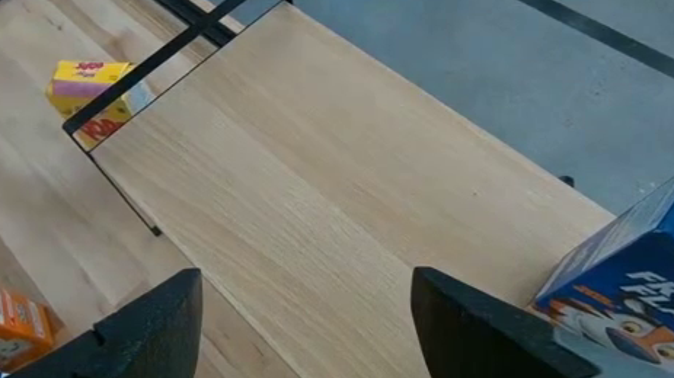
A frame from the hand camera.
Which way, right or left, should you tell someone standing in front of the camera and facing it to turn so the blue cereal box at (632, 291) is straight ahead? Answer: left
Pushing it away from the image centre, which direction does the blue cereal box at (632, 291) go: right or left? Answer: right
